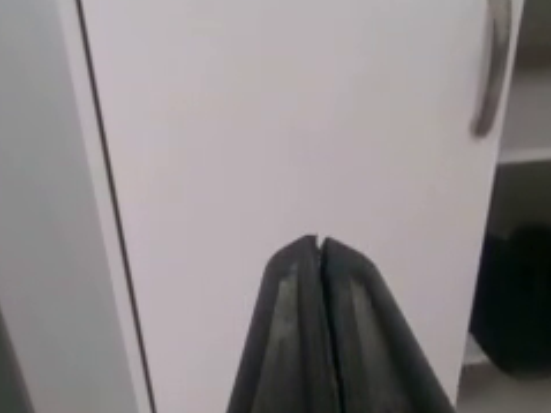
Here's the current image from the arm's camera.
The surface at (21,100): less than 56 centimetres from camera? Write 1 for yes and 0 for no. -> 0
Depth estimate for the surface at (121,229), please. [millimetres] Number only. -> 522
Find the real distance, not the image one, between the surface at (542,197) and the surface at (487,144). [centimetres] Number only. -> 42.5
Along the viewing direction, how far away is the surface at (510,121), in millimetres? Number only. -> 650
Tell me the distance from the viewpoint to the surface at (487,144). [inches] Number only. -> 20.6
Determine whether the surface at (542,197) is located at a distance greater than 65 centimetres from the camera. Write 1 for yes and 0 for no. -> 1
